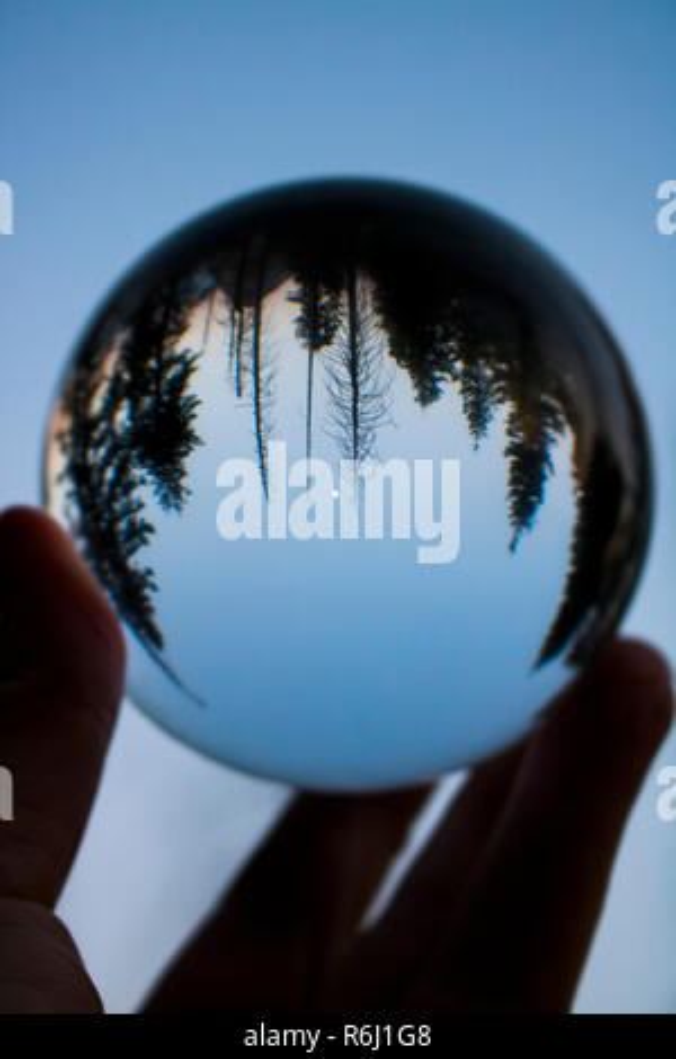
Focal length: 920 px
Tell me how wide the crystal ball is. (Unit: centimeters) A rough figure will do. 8 centimeters
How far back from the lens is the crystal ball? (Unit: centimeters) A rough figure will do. 11 centimeters
